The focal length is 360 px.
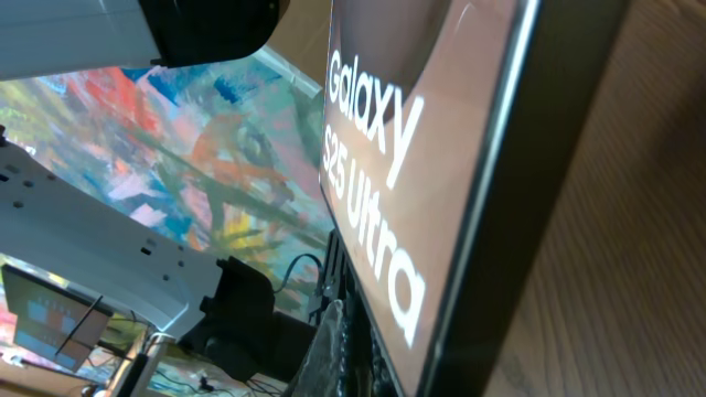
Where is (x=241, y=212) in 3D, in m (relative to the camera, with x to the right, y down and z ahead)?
(-0.344, 0.050, 1.133)

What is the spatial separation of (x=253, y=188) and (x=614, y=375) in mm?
966

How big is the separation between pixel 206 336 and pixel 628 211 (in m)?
0.332

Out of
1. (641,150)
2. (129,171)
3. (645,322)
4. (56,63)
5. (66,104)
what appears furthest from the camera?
(129,171)

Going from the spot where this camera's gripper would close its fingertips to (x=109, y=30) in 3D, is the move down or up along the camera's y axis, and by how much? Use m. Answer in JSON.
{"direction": "up", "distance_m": 0.109}

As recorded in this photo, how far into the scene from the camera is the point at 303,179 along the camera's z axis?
3.260ft

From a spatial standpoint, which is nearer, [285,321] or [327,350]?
[327,350]

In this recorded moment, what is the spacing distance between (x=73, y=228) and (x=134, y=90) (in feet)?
2.436

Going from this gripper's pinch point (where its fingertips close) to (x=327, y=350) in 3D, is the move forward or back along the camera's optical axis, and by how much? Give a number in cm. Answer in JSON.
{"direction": "back", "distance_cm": 2.6}

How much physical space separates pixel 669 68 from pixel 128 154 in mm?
1157

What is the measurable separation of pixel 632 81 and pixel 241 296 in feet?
1.223

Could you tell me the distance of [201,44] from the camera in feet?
0.538

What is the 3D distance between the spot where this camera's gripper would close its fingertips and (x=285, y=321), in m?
0.291

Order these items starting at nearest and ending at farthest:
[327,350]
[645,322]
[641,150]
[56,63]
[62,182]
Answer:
[327,350], [56,63], [645,322], [641,150], [62,182]

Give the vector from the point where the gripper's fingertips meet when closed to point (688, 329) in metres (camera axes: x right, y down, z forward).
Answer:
(0.168, 0.031, 0.081)

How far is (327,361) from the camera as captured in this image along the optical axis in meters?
0.066

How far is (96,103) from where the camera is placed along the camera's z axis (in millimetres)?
909

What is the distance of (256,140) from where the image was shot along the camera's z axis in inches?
36.35

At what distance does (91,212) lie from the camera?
27.3 centimetres

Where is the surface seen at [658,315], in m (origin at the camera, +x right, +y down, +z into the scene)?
(0.164, 0.063, 0.188)

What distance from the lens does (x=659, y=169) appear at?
0.740 feet

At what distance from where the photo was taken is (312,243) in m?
1.185

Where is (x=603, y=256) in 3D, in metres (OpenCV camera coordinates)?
(0.162, 0.038, 0.226)

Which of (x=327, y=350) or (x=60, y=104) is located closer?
(x=327, y=350)

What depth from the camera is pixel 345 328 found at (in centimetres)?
8.0

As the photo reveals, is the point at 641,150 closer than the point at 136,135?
Yes

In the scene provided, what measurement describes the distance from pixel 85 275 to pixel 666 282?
14.66 inches
